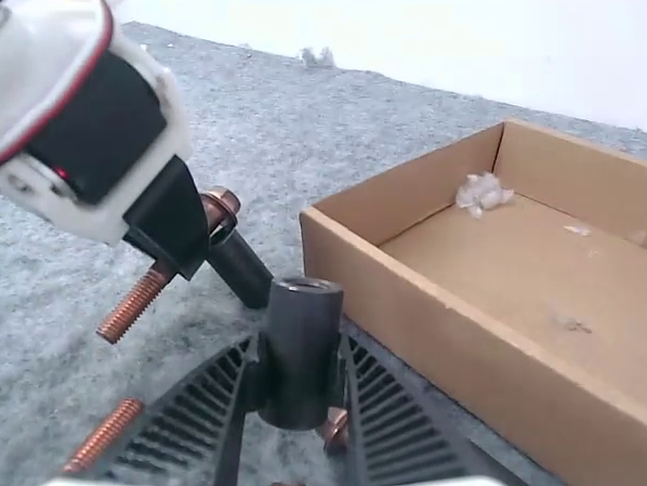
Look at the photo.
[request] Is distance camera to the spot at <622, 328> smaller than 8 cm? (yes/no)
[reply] No.
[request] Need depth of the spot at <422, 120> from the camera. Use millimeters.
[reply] 352 mm.
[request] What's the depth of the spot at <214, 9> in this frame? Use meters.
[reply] 0.492 m.
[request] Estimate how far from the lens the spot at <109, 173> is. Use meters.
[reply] 0.115 m.
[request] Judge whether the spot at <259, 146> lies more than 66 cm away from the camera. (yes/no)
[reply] No.
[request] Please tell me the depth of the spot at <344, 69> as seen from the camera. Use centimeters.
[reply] 43.1 cm.
